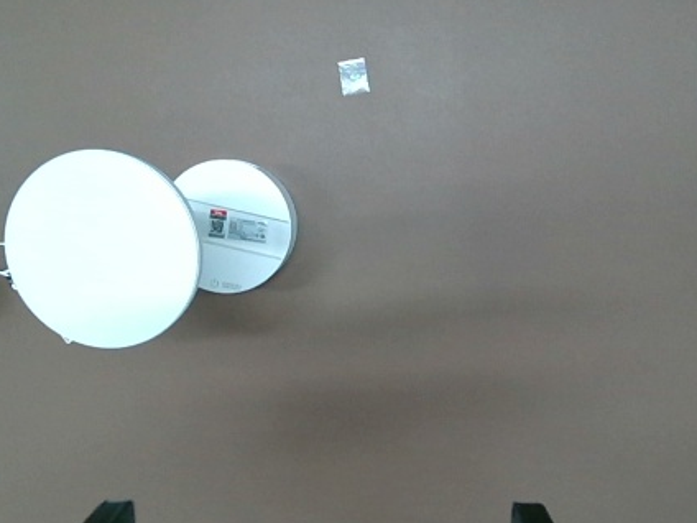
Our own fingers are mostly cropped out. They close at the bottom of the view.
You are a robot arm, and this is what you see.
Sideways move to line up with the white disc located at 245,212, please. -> left by 9.5cm
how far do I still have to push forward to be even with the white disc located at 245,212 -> approx. 40.5cm
